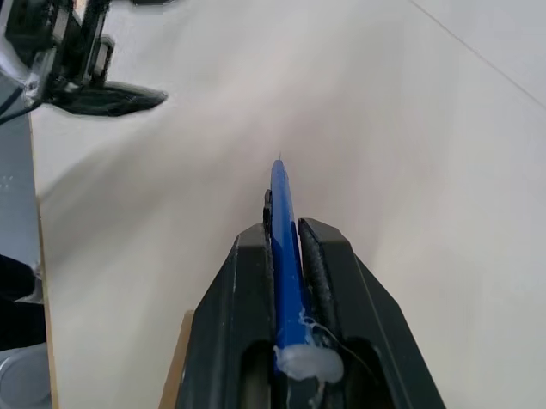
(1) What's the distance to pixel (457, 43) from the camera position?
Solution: The depth is 26.1 centimeters.
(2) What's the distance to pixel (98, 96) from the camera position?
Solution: The depth is 21.0 centimeters.
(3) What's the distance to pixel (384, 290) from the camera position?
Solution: The depth is 6.7 centimeters.
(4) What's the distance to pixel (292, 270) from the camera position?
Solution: The depth is 7.0 centimeters.
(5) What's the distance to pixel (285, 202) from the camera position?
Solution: The depth is 9.8 centimeters.
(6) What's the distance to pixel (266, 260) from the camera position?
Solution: The depth is 7.1 centimeters.
